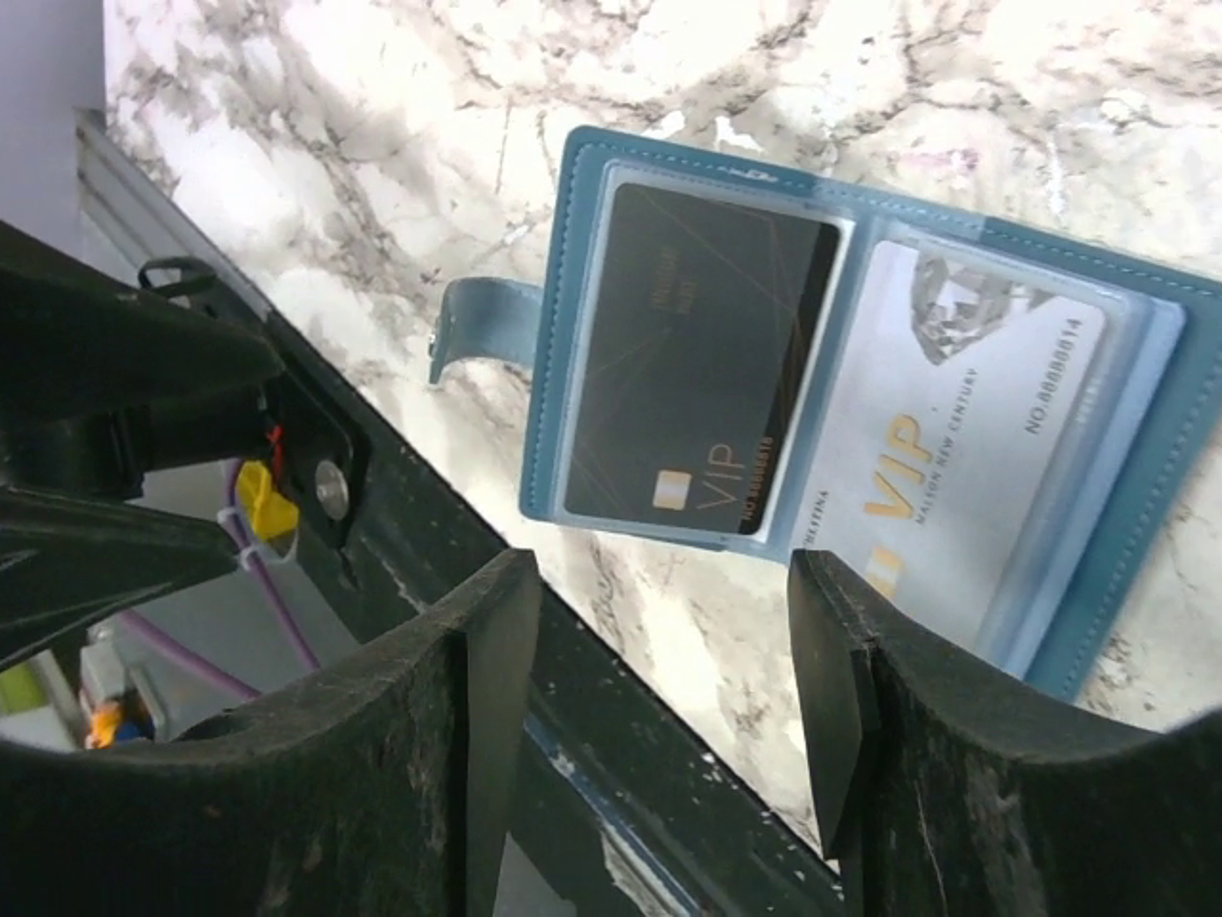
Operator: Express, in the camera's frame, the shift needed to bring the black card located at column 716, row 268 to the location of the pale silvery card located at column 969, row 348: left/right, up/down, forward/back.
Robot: right: 5.4 centimeters, down: 2.1 centimeters and back: 1.5 centimeters
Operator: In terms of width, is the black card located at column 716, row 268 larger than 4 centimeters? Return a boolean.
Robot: true
